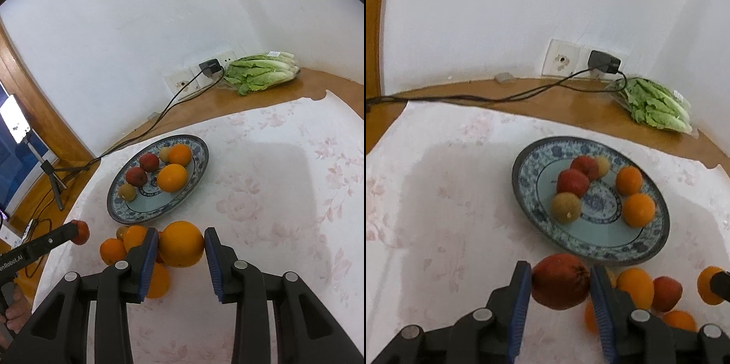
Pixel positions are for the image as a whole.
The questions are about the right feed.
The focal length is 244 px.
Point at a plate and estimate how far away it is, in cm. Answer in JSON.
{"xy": [525, 166], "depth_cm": 24.2}
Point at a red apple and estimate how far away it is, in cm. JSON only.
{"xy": [561, 282], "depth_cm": 10.7}
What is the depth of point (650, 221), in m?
0.23
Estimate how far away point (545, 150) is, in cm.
27.1
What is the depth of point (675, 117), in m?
0.47
